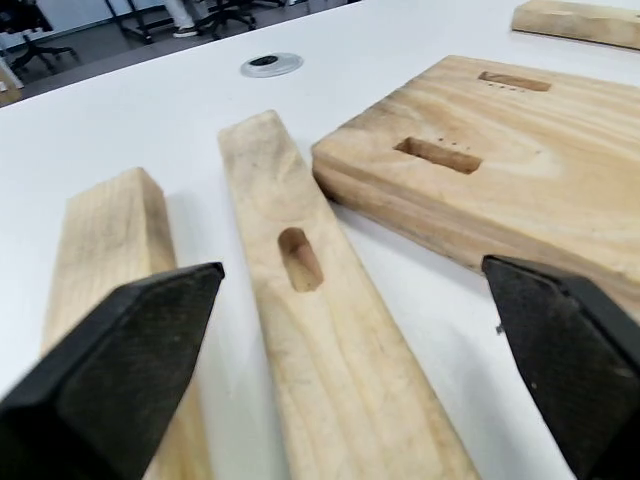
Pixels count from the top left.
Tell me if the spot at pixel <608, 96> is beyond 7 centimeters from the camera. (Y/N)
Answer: Y.
